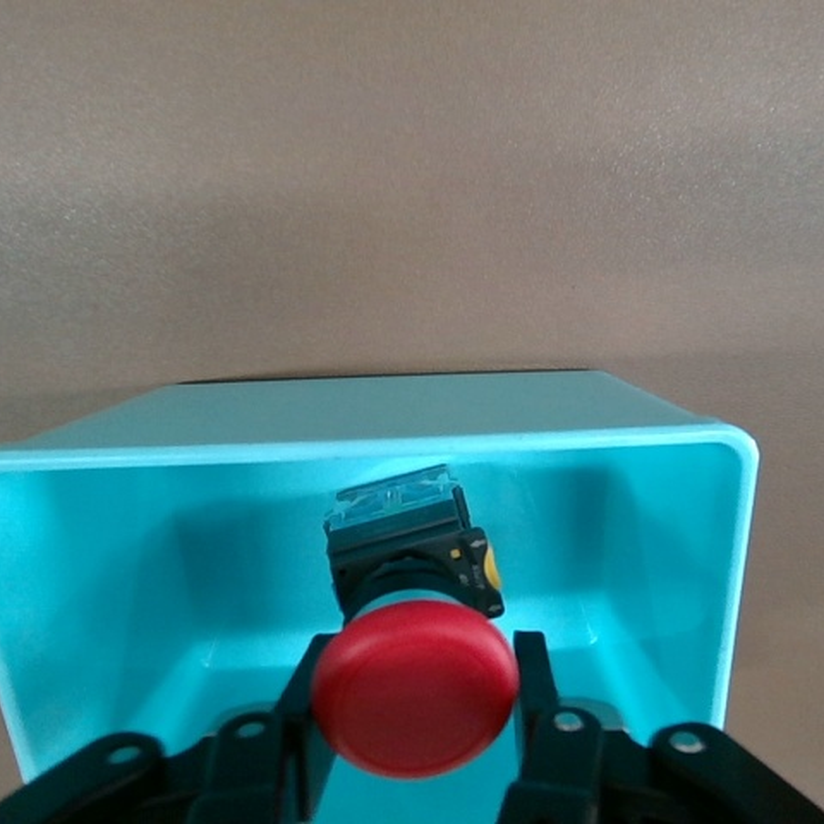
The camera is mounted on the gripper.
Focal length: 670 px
How wide does the hand have to open to take the red button? Give it in centimetres. Roughly is fine.
Answer:
About 4cm.
